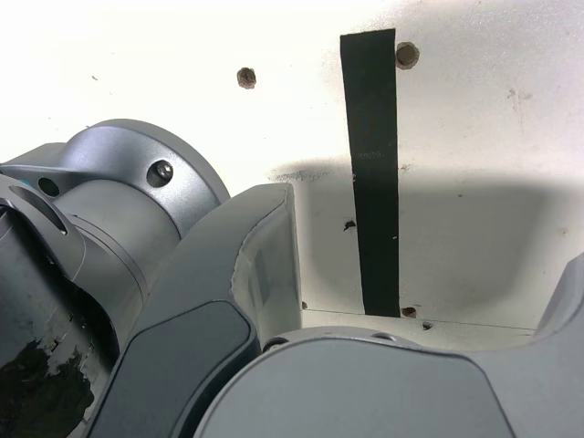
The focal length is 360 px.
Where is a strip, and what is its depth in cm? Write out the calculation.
Pixel: (371, 174)
Endpoints: (353, 173), (397, 172)
Apparent size = √((397 - 353)² + (173 - 172)²) = 44 px
Actual size ≈ 1.9 cm
Distance = focal length × actual size / apparent size = 360 × 1.9 / 44 = 15.5 cm
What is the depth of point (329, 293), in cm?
20.8
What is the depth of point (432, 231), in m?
0.17
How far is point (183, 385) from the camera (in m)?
0.06
